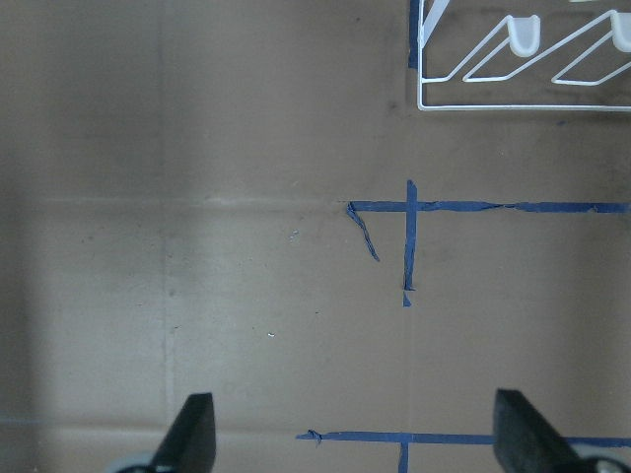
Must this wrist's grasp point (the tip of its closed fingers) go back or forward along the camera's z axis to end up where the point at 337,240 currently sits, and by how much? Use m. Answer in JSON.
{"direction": "forward", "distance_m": 0.304}

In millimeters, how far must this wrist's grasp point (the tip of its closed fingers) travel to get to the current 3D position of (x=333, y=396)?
335

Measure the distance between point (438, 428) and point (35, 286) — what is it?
448 mm

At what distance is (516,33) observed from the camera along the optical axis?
288 mm

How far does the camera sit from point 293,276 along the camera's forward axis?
1.536 feet

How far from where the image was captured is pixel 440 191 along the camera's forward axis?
456 mm

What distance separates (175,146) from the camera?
46.3 cm

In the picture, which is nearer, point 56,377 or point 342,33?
point 342,33

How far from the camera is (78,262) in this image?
47.5 cm

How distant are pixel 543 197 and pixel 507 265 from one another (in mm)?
76

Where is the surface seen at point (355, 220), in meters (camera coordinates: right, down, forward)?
(0.035, -0.014, 0.462)

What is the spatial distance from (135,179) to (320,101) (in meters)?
0.205

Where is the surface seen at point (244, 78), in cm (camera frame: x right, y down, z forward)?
(-7.7, -15.5, 45.5)

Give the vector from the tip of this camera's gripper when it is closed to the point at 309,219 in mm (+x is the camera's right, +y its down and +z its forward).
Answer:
(-23, -75, 304)

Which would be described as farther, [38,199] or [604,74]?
[38,199]

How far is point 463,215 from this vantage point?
45.7 cm

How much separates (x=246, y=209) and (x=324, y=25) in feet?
0.650

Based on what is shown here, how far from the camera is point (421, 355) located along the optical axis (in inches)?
18.45

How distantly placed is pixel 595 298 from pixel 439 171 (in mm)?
203

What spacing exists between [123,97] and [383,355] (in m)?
0.373

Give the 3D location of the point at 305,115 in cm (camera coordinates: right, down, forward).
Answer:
(-1.6, -11.8, 45.6)

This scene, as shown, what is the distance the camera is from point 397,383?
0.472 metres

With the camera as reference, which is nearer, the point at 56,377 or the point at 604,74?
the point at 604,74

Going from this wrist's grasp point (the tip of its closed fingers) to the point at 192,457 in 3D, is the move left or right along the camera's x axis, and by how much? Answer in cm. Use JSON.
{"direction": "left", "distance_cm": 4.4}

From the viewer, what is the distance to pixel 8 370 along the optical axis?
0.487 metres
